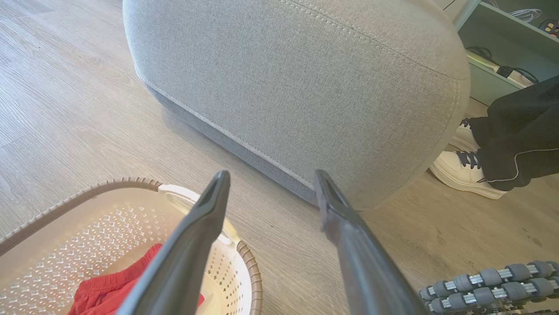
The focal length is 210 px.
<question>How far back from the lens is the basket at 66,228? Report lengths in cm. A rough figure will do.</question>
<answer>22 cm</answer>
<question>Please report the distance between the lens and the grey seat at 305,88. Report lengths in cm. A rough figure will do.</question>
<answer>27 cm</answer>
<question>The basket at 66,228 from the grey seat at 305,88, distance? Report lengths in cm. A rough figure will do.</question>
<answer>31 cm</answer>
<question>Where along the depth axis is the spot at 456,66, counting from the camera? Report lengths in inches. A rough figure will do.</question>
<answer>9 in</answer>
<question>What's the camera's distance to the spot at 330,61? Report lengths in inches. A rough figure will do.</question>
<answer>10 in</answer>
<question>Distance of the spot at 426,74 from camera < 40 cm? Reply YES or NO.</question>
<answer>YES</answer>
